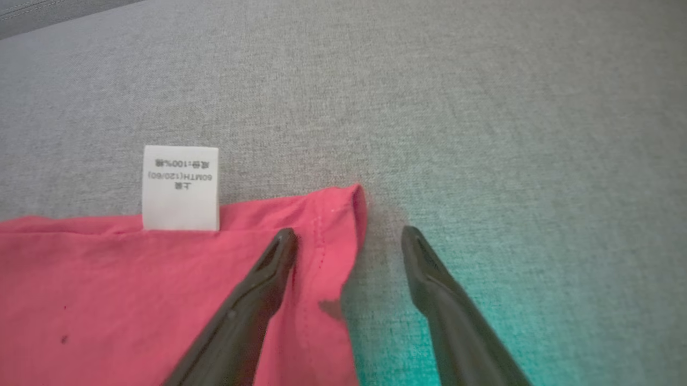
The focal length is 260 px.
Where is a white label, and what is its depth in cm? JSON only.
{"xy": [180, 166], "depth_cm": 9.7}
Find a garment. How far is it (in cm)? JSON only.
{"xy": [115, 288], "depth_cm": 9.7}
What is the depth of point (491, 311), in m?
0.092
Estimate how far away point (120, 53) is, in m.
0.159
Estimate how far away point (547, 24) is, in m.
0.144
